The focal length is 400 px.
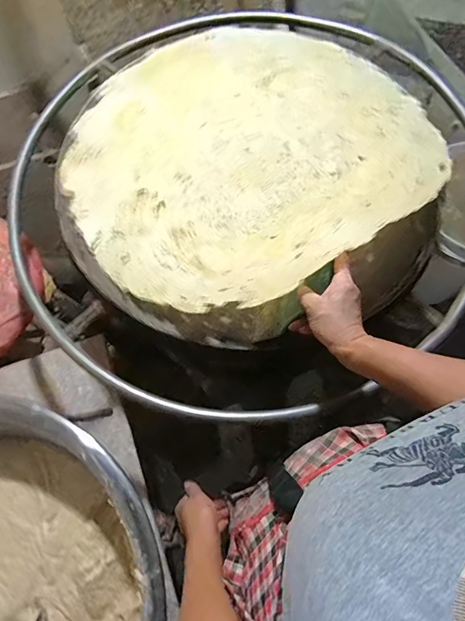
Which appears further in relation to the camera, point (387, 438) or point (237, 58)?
point (237, 58)

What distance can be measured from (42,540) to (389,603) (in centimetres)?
63.2

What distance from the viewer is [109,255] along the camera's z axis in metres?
0.62

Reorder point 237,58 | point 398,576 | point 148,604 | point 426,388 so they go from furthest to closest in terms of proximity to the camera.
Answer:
point 237,58 > point 148,604 > point 426,388 > point 398,576

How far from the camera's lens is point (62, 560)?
0.62m

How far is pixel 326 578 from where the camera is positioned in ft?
0.71

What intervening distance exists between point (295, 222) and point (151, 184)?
0.25 meters

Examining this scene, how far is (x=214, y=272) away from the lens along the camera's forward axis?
0.59 metres

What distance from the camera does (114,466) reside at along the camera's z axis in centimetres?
55.8

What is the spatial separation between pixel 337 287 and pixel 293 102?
418 millimetres

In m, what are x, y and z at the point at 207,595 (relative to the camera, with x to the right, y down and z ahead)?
(-0.026, 0.301, 0.410)

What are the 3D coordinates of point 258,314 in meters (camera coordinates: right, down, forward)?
(0.038, 0.007, 0.579)

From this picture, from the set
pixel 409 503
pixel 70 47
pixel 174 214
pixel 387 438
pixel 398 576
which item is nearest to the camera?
pixel 398 576

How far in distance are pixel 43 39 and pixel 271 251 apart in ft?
2.42

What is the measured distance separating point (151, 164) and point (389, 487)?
1.988 ft

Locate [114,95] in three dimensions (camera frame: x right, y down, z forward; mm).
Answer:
(-211, -384, 734)

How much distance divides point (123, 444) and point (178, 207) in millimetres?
434

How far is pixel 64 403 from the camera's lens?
76.1cm

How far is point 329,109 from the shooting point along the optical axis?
0.71m

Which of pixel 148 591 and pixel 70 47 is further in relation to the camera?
pixel 70 47

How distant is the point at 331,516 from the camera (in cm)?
24.4

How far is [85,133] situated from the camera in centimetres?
70.9

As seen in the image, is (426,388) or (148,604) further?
(148,604)
